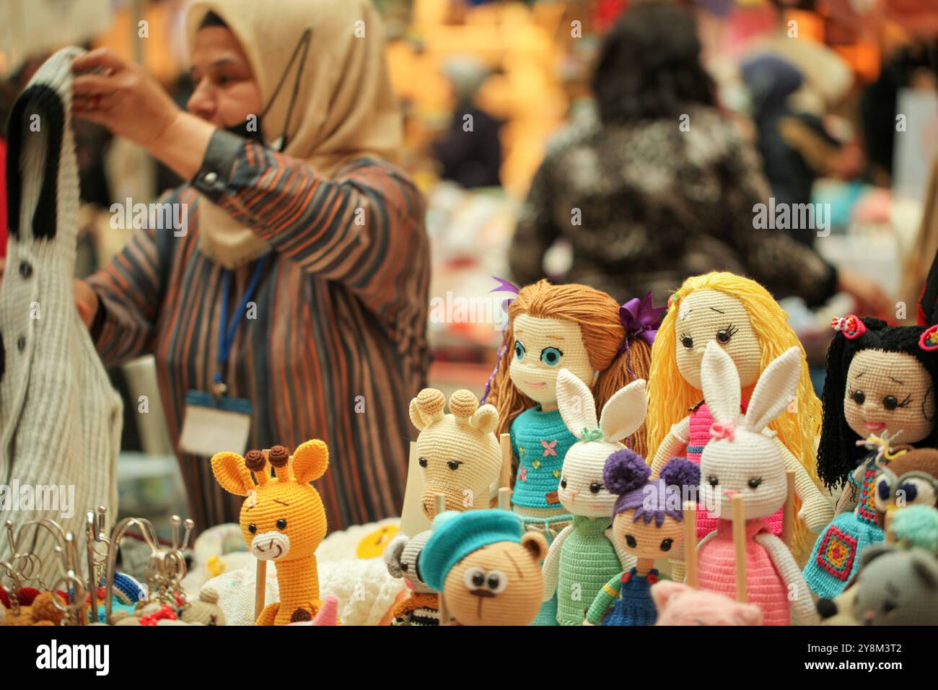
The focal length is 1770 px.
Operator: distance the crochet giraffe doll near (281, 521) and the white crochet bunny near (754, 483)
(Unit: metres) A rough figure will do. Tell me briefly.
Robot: 0.5 metres or so.
